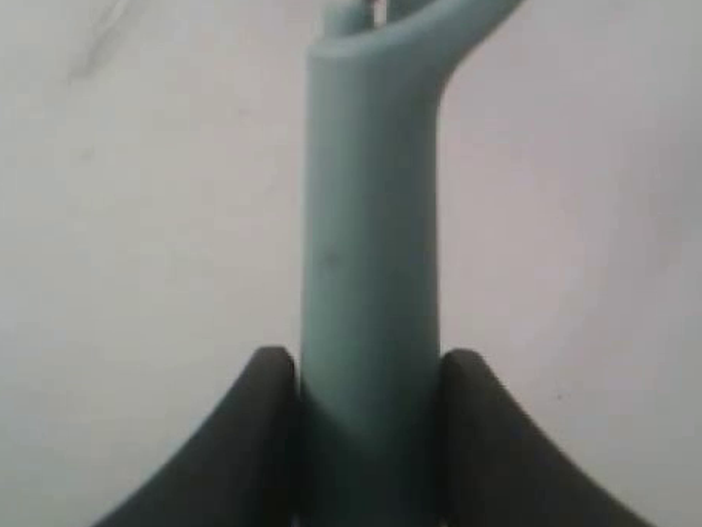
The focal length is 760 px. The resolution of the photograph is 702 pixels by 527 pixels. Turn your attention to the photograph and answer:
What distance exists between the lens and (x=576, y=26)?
25.6cm

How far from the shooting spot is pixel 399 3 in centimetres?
10.0

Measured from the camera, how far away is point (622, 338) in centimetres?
26.5

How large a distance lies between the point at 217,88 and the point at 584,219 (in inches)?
5.20

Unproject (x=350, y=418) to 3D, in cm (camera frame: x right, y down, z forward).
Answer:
(0.0, 2.1, 10.7)

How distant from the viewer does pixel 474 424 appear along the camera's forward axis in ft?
0.308

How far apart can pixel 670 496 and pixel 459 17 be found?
22.7cm

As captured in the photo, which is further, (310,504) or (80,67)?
(80,67)

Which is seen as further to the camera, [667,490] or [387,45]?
[667,490]

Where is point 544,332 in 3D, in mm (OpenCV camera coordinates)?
(67, 24, 263)

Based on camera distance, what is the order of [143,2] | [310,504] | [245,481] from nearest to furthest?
[245,481], [310,504], [143,2]

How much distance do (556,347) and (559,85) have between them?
0.295 feet

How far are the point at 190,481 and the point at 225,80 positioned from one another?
0.189 meters

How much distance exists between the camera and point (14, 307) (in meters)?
0.252

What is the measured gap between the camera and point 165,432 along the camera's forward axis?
0.846 ft

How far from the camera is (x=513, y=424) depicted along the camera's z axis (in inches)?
3.69

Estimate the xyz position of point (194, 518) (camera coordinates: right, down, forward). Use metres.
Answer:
(-0.015, 0.025, 0.075)

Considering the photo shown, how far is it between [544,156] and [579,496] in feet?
0.638

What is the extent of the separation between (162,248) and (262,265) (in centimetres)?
3.3

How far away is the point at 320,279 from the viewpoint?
0.349 feet

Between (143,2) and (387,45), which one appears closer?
(387,45)

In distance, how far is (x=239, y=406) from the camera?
0.099 meters

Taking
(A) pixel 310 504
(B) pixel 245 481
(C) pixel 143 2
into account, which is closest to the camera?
(B) pixel 245 481
